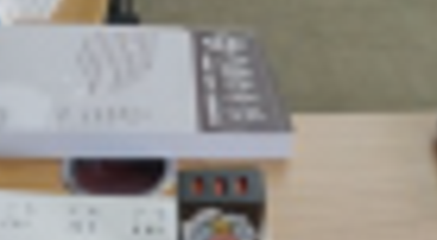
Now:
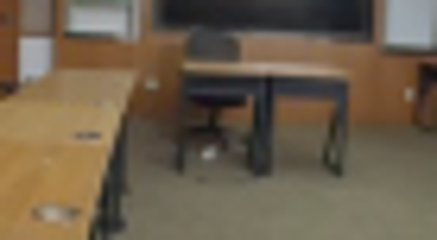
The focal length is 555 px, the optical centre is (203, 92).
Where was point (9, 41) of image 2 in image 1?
out of view
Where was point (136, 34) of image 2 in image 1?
out of view
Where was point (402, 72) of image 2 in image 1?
out of view
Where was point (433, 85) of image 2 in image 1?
out of view
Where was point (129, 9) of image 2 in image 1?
out of view
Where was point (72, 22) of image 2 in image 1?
out of view
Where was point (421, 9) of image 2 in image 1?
out of view
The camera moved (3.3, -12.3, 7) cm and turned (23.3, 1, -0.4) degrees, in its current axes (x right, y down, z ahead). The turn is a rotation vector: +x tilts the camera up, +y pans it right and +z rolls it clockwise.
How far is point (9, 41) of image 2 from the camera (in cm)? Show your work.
In image 1: out of view, so can't triangulate
Depth by eye ≈ 555.8 cm
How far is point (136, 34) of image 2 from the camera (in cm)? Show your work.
In image 1: out of view, so can't triangulate
Depth by eye ≈ 559.9 cm
